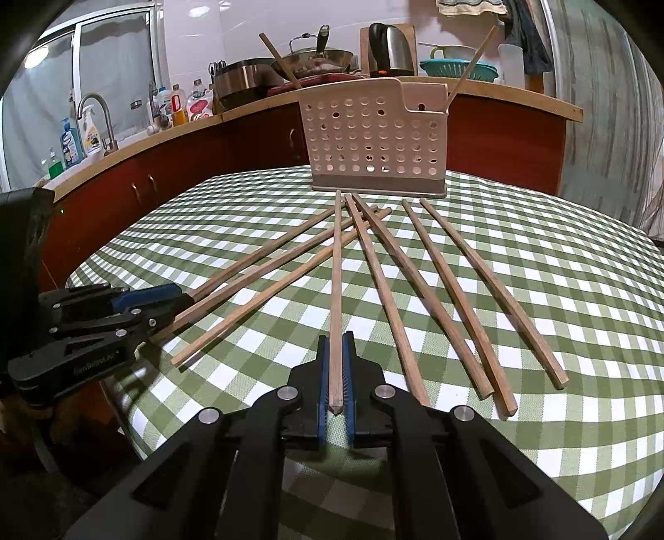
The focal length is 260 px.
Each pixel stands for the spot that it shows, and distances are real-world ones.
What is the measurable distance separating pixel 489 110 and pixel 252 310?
623mm

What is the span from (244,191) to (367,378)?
1.279 ft

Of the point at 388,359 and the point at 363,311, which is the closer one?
the point at 388,359

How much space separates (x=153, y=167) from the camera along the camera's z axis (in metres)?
0.59

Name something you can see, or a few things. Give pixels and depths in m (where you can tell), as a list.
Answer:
- perforated utensil holder [376, 141]: 0.261 m
- checkered tablecloth [560, 299]

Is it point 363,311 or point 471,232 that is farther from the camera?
point 471,232

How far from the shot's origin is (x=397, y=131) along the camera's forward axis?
0.24 m

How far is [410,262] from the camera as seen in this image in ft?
0.58

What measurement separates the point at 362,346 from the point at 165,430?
0.12 meters

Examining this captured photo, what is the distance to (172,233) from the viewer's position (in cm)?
29.9

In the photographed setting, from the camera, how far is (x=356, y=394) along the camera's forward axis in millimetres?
80

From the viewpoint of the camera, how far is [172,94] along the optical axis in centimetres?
80.8

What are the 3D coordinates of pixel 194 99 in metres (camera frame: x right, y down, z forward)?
(-0.670, -0.867, 0.852)

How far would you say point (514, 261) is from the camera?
17.0 centimetres

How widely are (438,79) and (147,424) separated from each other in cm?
70.2

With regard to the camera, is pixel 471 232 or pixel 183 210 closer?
pixel 471 232

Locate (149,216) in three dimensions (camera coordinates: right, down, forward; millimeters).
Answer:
(-380, -132, 414)

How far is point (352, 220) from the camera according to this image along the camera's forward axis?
0.24 metres
